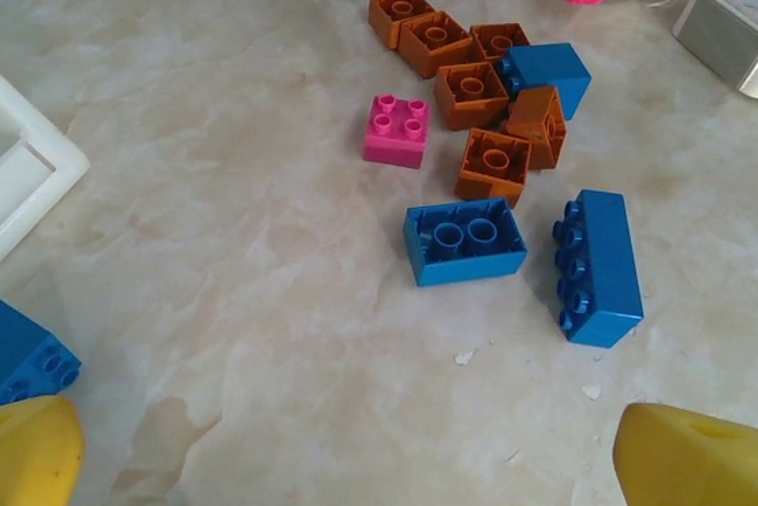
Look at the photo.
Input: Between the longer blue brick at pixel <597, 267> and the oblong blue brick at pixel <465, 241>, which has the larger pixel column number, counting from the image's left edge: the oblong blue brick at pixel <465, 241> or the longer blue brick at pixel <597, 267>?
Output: The longer blue brick
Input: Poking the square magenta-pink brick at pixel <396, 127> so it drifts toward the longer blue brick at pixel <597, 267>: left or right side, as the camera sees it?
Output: Left
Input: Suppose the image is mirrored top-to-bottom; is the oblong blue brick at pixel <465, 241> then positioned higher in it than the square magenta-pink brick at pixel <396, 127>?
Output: Yes
